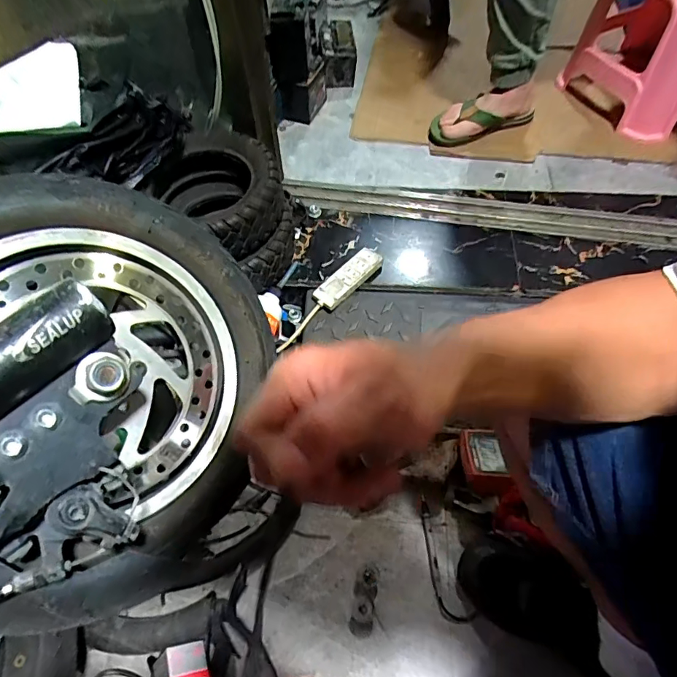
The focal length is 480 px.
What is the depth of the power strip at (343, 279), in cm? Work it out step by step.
Endpoints: (318, 304), (377, 252)
Physical span ≈ 14.0 cm
Span in pixels = √((377 − 318)² + (304 − 252)²) = 79 px
Distance from the camera = focal length × physical span ÷ span in pixels = 480 × 14.0 ÷ 79 = 85.1 cm
